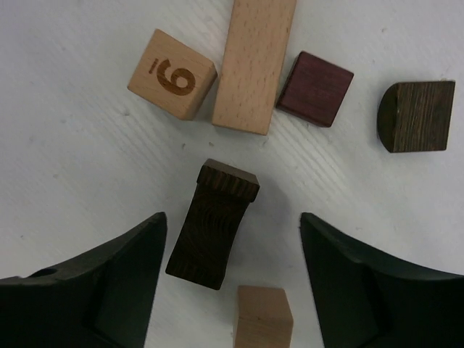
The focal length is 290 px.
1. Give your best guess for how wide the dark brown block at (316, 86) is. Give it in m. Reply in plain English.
About 0.030 m across.
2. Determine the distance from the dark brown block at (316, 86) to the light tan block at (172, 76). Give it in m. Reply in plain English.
Close to 0.069 m.
